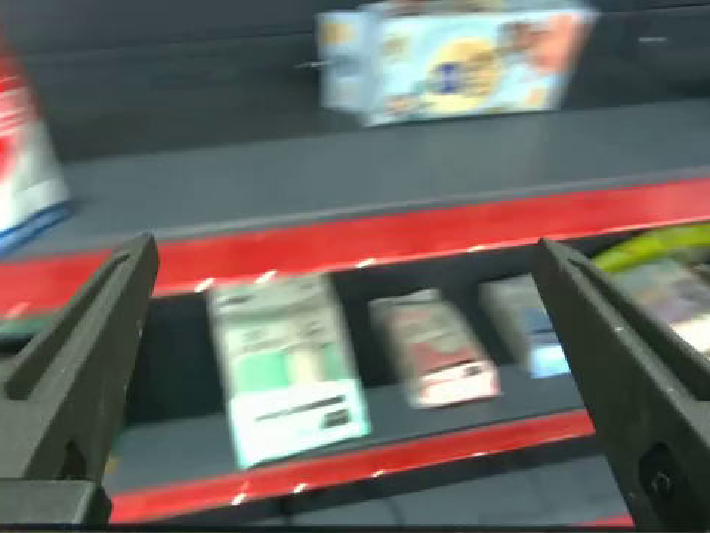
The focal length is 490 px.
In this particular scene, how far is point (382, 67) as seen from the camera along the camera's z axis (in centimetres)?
47.8

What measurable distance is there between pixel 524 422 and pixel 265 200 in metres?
0.551

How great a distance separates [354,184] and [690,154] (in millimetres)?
312

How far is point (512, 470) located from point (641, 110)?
82.2 cm

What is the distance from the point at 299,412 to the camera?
2.220 ft

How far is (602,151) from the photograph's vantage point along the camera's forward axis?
473 mm

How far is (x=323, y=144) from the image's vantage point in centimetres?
48.9

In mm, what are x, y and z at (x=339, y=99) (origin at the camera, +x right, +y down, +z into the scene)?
(-18, -187, 549)

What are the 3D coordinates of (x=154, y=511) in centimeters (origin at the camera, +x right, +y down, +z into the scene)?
(-29.5, 36.2, 68.0)

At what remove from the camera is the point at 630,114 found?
0.544m

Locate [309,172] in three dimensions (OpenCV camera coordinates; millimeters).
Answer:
(-42, -87, 448)

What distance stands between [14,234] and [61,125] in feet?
0.752

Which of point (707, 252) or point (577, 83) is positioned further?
point (707, 252)

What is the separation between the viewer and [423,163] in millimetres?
455

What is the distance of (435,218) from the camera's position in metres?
0.414

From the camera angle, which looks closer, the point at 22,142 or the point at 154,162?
the point at 22,142

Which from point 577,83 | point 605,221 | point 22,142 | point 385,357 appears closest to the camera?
point 22,142

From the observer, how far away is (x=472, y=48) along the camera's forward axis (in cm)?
47.8

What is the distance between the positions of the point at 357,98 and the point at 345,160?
11.0cm

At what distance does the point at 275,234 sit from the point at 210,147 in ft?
0.523

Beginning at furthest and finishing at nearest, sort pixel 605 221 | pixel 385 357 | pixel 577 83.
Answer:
1. pixel 385 357
2. pixel 577 83
3. pixel 605 221

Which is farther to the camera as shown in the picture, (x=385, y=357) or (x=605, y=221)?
(x=385, y=357)

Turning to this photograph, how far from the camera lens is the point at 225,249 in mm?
383
